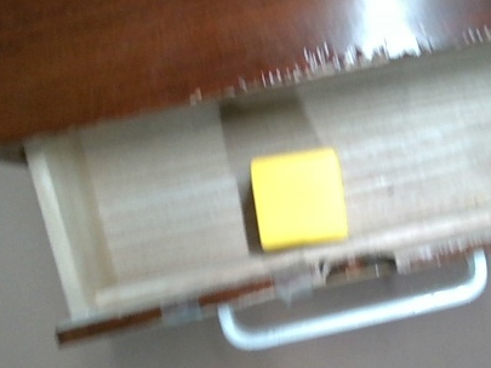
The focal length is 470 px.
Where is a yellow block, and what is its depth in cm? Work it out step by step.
Location: (296, 185)
Opposite edges: (292, 152), (305, 243)
Apparent span = sqrt((305 - 292)^2 + (243 - 152)^2) = 92 px
Physical span: about 5.2 cm
Depth = focal length * physical span / apparent span = 470 * 5.2 / 92 = 26.6 cm
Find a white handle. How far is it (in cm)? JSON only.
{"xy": [247, 339], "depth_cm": 29.2}
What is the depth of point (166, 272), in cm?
31.5
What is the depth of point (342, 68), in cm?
22.6
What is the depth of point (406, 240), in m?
0.281
